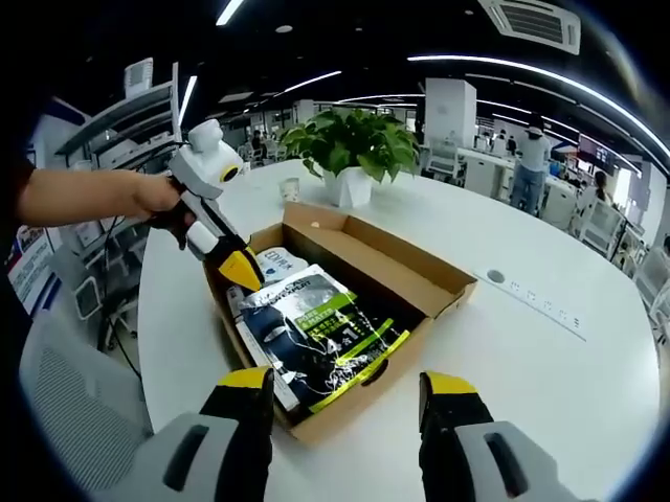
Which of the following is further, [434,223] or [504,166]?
[504,166]

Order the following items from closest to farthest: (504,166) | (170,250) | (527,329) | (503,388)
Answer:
(503,388) < (527,329) < (170,250) < (504,166)

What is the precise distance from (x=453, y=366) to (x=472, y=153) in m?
3.22

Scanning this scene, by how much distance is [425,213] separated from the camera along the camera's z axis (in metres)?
0.60

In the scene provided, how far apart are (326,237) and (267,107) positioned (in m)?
7.02

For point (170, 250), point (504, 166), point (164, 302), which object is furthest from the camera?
point (504, 166)

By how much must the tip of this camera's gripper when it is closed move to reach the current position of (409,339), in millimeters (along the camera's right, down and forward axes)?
(41, 2, 40)

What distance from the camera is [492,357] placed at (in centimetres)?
23.2

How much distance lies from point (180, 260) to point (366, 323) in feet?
1.68

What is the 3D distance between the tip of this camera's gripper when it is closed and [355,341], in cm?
7.3

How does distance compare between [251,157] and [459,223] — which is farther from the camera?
[251,157]

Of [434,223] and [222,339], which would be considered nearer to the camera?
[222,339]

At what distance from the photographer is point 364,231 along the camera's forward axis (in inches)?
17.09

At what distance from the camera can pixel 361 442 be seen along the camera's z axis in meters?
0.17

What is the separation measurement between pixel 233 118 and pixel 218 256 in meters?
7.12

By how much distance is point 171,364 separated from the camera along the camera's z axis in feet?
0.75

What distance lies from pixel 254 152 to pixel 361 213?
588.1 cm

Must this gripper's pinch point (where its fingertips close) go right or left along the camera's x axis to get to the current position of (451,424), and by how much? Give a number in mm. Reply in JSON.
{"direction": "right", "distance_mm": 25}

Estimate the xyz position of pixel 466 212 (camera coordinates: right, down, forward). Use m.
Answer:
(0.389, -0.181, 0.622)

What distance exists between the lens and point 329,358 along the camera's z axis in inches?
7.28

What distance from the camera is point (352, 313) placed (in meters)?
0.23

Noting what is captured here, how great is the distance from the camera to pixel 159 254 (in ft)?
1.62

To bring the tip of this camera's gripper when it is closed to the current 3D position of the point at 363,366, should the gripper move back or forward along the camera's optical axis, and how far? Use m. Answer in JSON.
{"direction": "forward", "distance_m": 0.051}

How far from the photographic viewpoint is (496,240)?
48.2cm

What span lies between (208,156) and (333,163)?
12.92 inches

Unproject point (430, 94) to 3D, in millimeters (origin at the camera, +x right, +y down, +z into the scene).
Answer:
(1979, -4067, 3671)

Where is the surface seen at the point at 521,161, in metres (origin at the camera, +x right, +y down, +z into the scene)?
(2.024, -1.236, 1.709)
